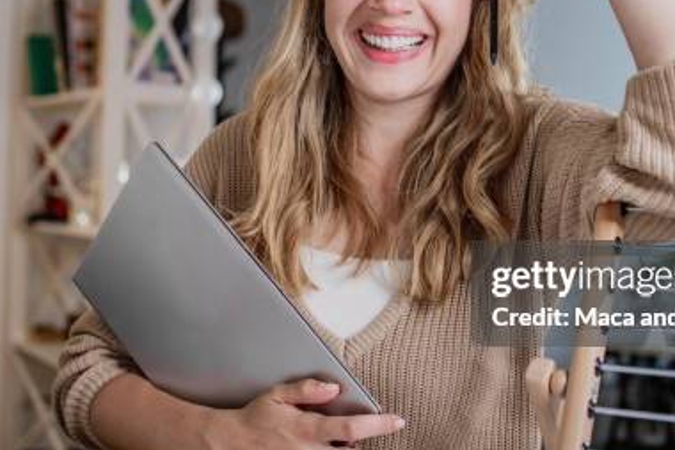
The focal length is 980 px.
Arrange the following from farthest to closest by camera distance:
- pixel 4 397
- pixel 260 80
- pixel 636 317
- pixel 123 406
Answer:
pixel 4 397
pixel 260 80
pixel 123 406
pixel 636 317

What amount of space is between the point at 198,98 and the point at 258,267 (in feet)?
7.89

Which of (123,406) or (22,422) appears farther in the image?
(22,422)

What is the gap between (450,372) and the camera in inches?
42.2

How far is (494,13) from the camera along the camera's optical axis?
3.67ft

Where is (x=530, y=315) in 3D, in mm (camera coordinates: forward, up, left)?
(1084, -100, -213)

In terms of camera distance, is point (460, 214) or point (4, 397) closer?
point (460, 214)

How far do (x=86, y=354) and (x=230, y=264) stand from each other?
325 mm

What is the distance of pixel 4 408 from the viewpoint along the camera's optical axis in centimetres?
367

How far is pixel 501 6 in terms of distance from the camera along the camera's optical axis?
115 cm

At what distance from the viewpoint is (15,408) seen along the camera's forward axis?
365 cm

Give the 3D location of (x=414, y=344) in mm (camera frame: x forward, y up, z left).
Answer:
(1072, -129, -84)

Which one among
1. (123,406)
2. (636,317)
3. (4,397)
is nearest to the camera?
(636,317)

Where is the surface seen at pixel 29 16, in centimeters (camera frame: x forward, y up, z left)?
(368, 78, 116)

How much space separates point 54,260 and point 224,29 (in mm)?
1706

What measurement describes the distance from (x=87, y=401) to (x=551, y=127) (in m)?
0.60

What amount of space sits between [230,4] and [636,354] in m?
2.94

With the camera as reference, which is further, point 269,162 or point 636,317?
point 269,162

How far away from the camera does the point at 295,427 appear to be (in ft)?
3.05

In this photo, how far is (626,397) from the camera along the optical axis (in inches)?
224

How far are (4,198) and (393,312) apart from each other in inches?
115

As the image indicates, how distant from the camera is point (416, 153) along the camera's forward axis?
1.17 metres

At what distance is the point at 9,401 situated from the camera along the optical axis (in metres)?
3.65
